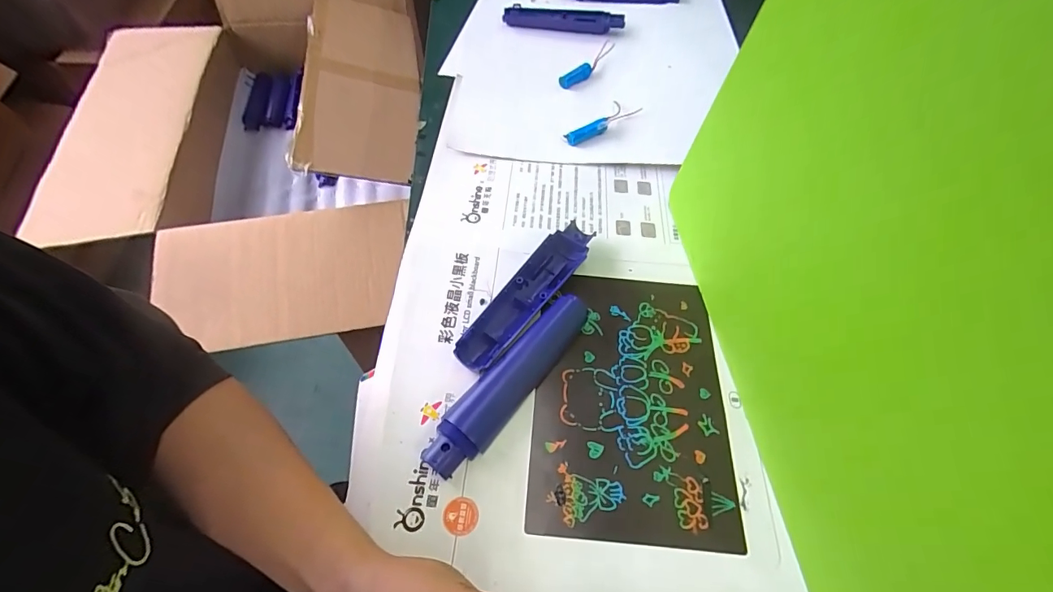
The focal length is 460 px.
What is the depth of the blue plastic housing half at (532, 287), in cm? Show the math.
Opposite edges: (581, 230), (464, 365)
Actual size ~ 15.1 cm
Size in the image = sqrt((581 - 464)**2 + (365 - 230)**2) = 179 px
Distance = focal length * actual size / size in the image = 460 * 15.1 / 179 = 38.8 cm
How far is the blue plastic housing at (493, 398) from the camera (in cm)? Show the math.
Opposite edges: (576, 296), (433, 471)
Actual size ~ 17.1 cm
Size in the image = sqrt((576 - 433)**2 + (471 - 296)**2) = 226 px
Distance = focal length * actual size / size in the image = 460 * 17.1 / 226 = 34.8 cm
